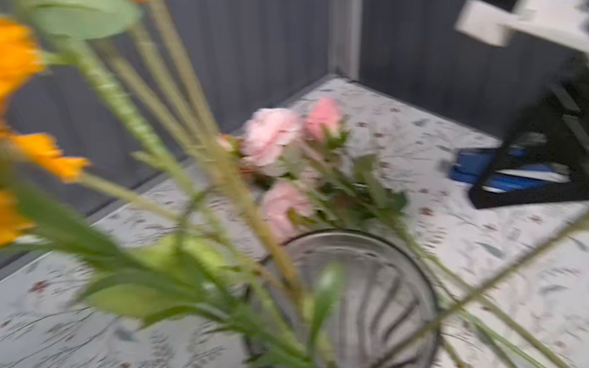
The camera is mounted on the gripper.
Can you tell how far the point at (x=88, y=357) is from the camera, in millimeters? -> 421 mm
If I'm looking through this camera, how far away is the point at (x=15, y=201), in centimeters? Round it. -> 11 cm
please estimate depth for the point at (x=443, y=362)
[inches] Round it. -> 16 in
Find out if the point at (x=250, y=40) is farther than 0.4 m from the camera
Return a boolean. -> true
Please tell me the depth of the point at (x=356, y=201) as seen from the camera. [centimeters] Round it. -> 53 cm
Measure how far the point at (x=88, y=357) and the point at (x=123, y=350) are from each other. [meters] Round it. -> 0.04 m
